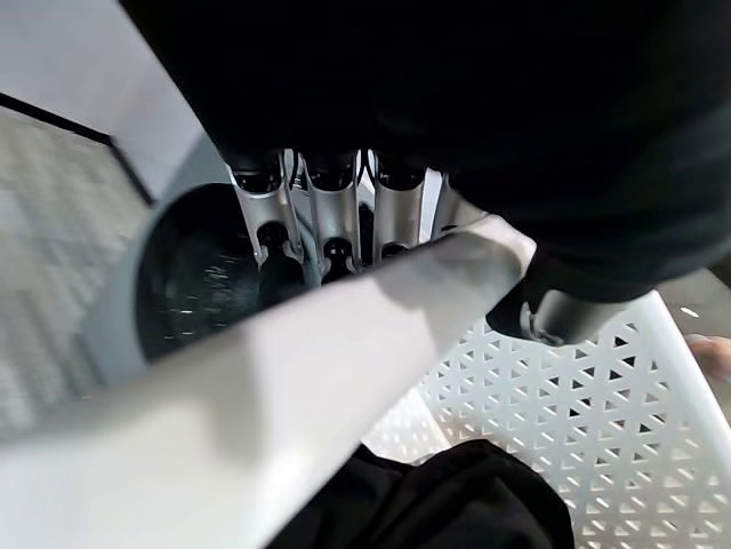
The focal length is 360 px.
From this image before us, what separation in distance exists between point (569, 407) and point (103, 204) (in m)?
1.401

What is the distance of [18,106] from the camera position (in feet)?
3.772

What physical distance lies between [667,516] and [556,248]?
20.6cm

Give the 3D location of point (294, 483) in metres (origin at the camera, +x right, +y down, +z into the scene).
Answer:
(-0.012, 0.029, 0.055)

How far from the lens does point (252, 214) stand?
0.418 feet

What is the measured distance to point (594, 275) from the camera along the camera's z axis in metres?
0.076

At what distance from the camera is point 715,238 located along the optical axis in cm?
6.1

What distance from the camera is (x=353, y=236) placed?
0.458ft

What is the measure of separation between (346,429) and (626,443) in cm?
19.8

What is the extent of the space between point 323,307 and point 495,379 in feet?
0.640

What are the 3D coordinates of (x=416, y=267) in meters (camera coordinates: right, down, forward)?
(0.010, -0.006, 0.083)

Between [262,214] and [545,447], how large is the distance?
0.216 meters

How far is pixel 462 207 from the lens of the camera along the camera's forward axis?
0.109 metres

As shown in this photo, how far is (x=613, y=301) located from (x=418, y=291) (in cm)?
4.5

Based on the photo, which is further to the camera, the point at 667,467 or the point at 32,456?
the point at 667,467

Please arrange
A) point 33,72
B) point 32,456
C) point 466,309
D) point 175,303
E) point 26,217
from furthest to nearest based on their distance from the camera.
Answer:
1. point 33,72
2. point 26,217
3. point 175,303
4. point 466,309
5. point 32,456

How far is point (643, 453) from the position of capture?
0.188 metres

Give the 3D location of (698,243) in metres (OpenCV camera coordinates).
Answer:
(0.056, -0.009, 0.062)

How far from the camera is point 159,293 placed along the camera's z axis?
26.73 inches

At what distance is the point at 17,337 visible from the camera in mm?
730

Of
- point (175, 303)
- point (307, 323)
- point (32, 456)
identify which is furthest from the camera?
point (175, 303)

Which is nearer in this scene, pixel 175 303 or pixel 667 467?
pixel 667 467
